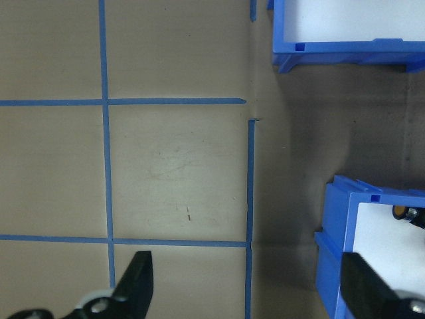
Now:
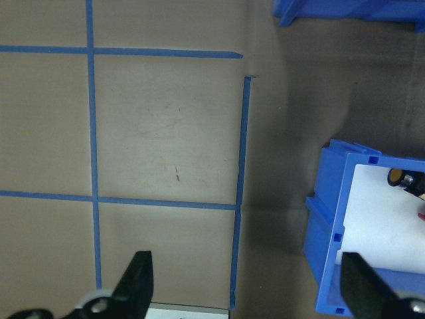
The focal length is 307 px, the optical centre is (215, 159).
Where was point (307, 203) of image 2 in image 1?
[315, 238]
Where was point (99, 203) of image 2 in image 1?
[115, 245]
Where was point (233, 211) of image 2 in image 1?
[244, 248]
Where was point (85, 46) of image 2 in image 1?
[101, 98]
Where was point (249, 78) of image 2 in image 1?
[253, 121]
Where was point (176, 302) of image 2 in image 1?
out of view
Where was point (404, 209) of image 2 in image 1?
[412, 241]
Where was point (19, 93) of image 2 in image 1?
[39, 143]
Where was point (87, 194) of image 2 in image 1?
[103, 236]
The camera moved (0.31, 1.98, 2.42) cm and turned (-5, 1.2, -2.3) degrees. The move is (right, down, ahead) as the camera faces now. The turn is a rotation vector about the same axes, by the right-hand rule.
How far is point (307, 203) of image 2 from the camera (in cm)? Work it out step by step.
Match in image 1: (315, 238)
Lens distortion: small
Corrected for the turn = (315, 238) rotated by (5, -1.2, 2.3) degrees = (304, 213)
Shift in y = 213 − 203 = 10 px
Pixels from centre = 213 − 159 = 54 px
Depth = (focal length × move down − pixels from centre × move ahead) ÷ shift = (307 × 1.98 − 54 × 2.42) ÷ 10 = (607.86 − 130.68) ÷ 10 = 477.18 ÷ 10 = 47.7 cm
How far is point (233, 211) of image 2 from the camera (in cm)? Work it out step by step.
Match in image 1: (244, 248)
Lens distortion: small
Corrected for the turn = (244, 248) rotated by (5, -1.2, 2.3) degrees = (234, 220)
Shift in y = 220 − 211 = 9 px, too small to triangulate
Depth by eye ≈ 50.1 cm
